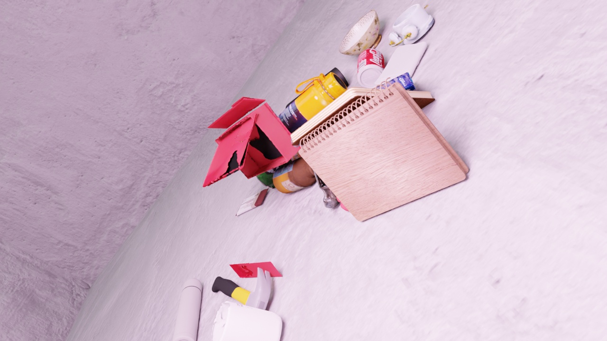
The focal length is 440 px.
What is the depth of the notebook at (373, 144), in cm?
64.1
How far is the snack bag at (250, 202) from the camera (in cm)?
124.5
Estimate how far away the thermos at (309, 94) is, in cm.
118.2
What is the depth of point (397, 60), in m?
0.911
